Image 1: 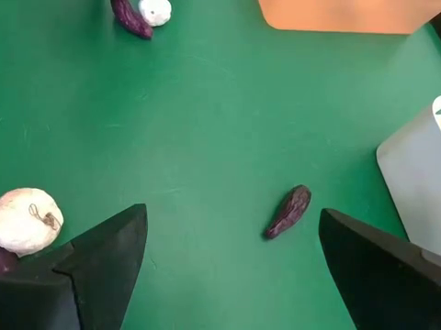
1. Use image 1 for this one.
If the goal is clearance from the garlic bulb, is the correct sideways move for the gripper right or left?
Right
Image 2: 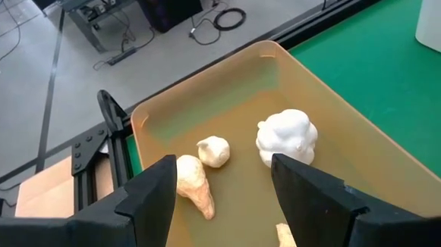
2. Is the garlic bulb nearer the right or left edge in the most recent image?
Right
